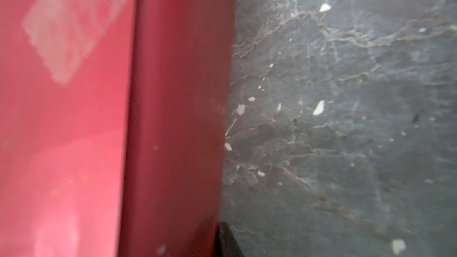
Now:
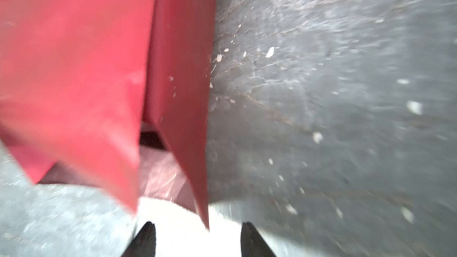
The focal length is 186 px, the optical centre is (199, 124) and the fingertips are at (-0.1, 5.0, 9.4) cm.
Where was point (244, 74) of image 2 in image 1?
[278, 136]
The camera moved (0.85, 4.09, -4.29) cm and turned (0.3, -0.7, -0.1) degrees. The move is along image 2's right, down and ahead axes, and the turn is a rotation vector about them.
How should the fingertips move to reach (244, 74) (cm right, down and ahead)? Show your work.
Same point in image 1: (278, 136)
Lens distortion: small
Corrected for the turn = (278, 136) rotated by (-0.3, 0.7, 0.1) degrees = (281, 137)
Disparity in y = 137 − 74 = 63 px
Pixels from centre = 137 − 124 = 13 px
Depth = (focal length × move down − pixels from centre × move ahead) ÷ disparity = (186 × 4.09 − 13 × (-4.29)) ÷ 63 = (760.74 − (-55.77)) ÷ 63 = 816.51 ÷ 63 = 13.0 cm
Right of the camera ≈ 3.1 cm
Down from the camera ≈ -3.3 cm
From the fingertips = (right, down, depth) − fingertips = (3.1, -3.3, 13.0) − (-0.1, 5.0, 9.4) = (3.2, -8.3, 3.6) cm
Is that point where the fingertips would close? no
